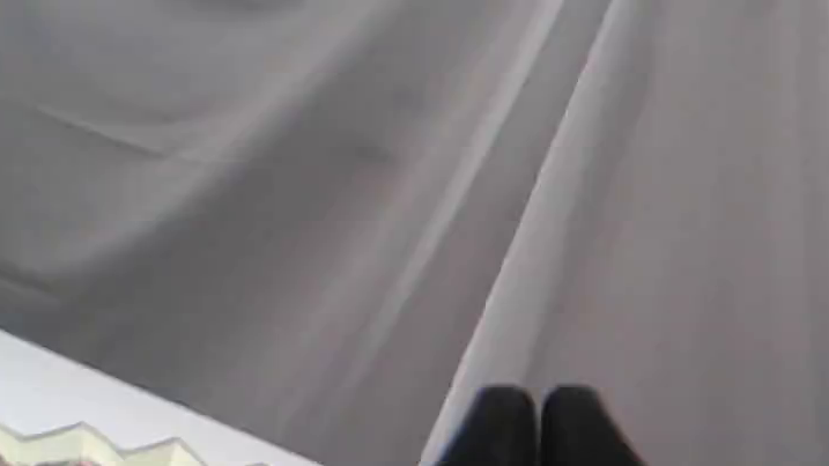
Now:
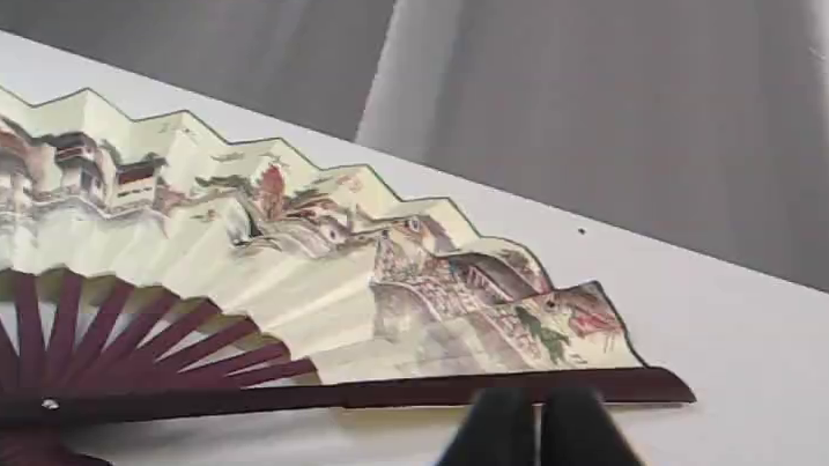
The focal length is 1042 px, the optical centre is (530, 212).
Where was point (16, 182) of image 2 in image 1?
out of view
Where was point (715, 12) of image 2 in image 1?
[775, 384]
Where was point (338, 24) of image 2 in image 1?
[408, 371]
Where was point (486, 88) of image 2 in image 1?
hidden
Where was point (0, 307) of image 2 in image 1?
out of view
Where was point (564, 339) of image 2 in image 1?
out of view
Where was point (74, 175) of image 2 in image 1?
out of view
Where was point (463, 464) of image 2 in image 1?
on the gripper
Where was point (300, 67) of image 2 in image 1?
[366, 409]
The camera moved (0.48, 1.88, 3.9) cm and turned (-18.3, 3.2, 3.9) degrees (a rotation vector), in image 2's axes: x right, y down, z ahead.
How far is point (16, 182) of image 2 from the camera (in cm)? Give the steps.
Same point in image 1: out of view, so can't triangulate
Estimated depth ≈ 51.5 cm
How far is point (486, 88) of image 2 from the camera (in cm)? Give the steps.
Same point in image 1: hidden, so can't triangulate
Estimated depth ≈ 139.1 cm
